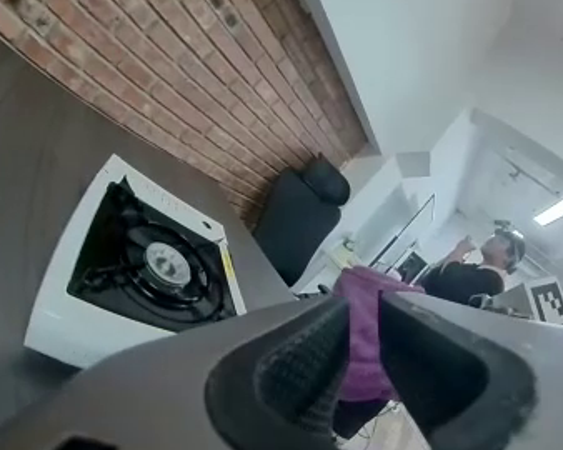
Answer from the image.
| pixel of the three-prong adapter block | no three-prong adapter block in this image |
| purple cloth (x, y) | (x=365, y=332) |
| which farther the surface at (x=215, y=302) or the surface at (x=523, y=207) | surface at (x=523, y=207) |
